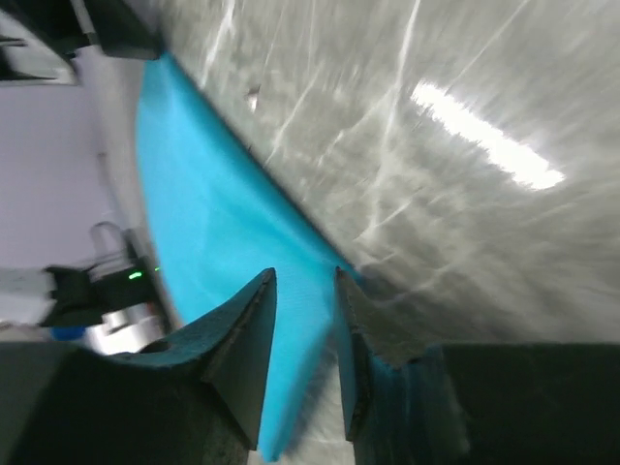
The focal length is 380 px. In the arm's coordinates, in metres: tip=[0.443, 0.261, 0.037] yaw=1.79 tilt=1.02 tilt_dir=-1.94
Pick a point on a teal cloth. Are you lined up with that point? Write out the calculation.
Teal cloth: pixel (223, 225)
Going straight down, the gripper lands at: (332, 267)
Gap right in the image: about -0.082 m
Gap up in the image: about -0.003 m
Image right, in the arm's axes = (cos(yaw), sin(yaw)) = (cos(1.79), sin(1.79)) = (-0.217, 0.976)
Image up, in the arm's axes = (-sin(yaw), cos(yaw)) = (-0.976, -0.217)
Move = gap right * image right + gap up * image up = -0.082 * (-0.217, 0.976) + (-0.003) * (-0.976, -0.217) = (0.021, -0.079) m
New position = tip + move = (0.443, 0.261) + (0.021, -0.079) = (0.464, 0.182) m
Length of the move = sqrt(0.021^2 + (-0.079)^2) = 0.082 m
Lined up (within 0.02 m)? 0.082 >= 0.02, so no
